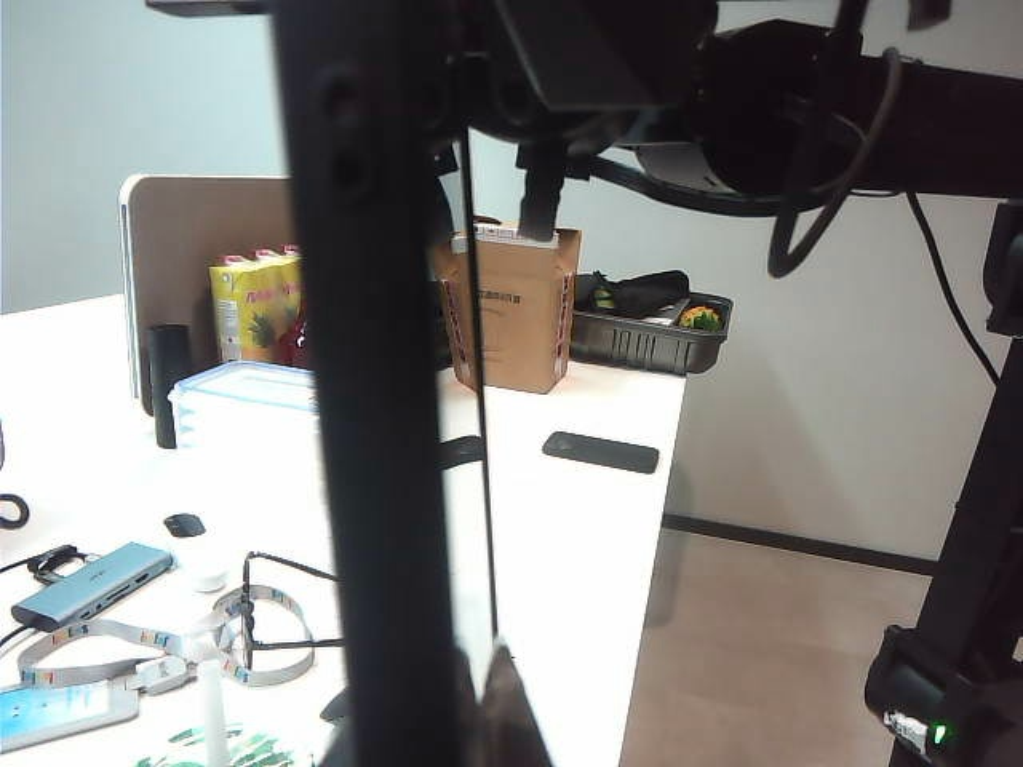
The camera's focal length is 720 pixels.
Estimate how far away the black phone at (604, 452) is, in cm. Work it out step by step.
True span ≈ 16.6 cm
Endpoints: (545, 441), (657, 462)
Span in the image = √((657 - 545)² + (462 - 441)²) = 114 px
Depth = focal length · true span / span in the image = 720 · 16.6 / 114 = 104.8 cm
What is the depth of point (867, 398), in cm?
216.9
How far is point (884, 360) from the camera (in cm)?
212.7
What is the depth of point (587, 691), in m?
0.579
